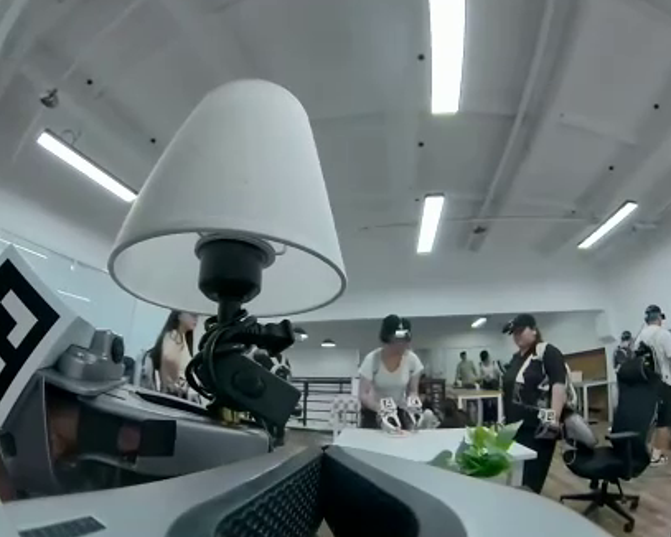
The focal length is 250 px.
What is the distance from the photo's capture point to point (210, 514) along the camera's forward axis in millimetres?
40

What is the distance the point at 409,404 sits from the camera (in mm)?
1295

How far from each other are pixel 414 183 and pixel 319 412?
3942 mm

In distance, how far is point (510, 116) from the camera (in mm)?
2138

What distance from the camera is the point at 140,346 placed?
299.8 centimetres

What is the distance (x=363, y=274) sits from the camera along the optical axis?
449.8 cm

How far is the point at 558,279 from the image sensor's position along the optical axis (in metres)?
3.808

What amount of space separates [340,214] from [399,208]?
0.904m

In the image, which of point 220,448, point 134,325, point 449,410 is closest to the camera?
point 220,448

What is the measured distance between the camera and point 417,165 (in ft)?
9.821

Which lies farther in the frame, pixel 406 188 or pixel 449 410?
pixel 406 188

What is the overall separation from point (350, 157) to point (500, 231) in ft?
8.889

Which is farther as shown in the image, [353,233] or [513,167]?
[353,233]

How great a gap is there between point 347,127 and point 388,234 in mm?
2049

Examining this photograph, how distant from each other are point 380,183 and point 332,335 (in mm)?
2617

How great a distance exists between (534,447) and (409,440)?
3.208 feet

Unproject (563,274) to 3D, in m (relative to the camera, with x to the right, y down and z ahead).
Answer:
(4.211, -0.084, 3.738)

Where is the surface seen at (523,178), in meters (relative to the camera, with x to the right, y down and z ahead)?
(2.362, -1.238, 2.762)

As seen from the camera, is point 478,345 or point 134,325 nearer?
point 134,325

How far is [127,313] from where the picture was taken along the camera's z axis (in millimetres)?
2967

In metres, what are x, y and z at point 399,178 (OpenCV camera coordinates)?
(0.826, -1.186, 3.213)

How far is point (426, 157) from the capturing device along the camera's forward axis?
2866 mm

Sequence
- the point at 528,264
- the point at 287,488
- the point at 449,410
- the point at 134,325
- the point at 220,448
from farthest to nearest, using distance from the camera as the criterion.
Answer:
the point at 528,264 → the point at 134,325 → the point at 449,410 → the point at 220,448 → the point at 287,488
